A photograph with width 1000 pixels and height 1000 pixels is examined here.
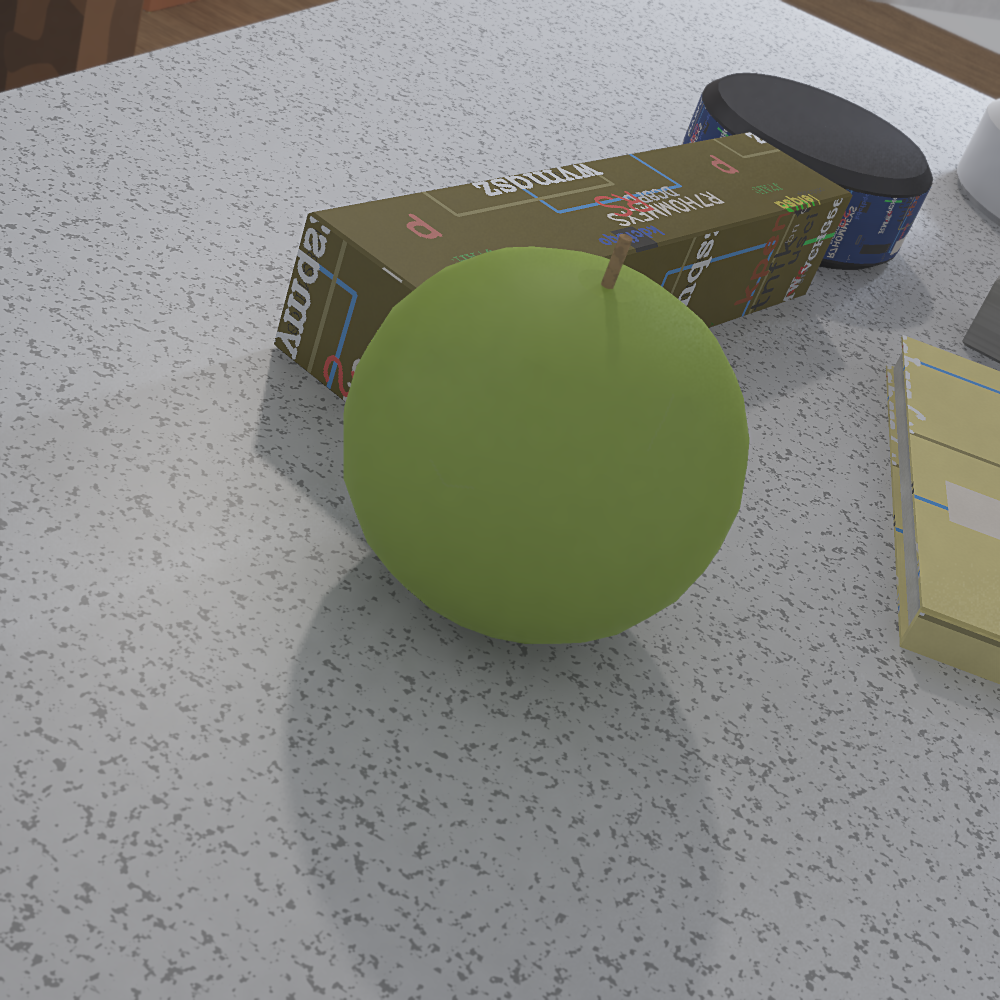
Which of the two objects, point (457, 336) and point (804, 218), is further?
point (804, 218)

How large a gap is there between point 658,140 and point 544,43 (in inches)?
3.22

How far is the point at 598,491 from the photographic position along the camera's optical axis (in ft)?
0.885

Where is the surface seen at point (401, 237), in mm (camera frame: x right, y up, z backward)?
(-23, 61, -360)

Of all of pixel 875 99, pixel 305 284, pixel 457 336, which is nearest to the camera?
pixel 457 336

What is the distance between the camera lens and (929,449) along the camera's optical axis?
414mm

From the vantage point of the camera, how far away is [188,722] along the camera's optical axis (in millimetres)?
270

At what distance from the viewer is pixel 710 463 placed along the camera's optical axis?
11.06 inches

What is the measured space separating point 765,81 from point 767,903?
35.7cm

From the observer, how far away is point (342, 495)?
337mm

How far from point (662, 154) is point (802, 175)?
0.051 meters

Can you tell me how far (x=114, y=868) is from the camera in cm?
24.1

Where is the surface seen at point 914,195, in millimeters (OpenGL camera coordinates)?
(138, 101, -518)

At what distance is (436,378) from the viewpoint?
275mm

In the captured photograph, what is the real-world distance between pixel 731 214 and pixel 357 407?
182mm

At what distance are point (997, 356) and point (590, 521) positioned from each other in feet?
0.913

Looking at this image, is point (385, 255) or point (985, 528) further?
point (985, 528)

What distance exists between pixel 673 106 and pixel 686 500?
14.54 inches

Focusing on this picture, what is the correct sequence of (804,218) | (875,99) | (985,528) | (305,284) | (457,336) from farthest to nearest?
1. (875,99)
2. (804,218)
3. (985,528)
4. (305,284)
5. (457,336)

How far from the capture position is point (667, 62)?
2.147 ft

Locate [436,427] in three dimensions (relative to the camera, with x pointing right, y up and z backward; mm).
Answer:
(-11, 13, -273)

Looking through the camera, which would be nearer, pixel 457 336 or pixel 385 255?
pixel 457 336

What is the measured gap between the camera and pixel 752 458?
1.329 ft
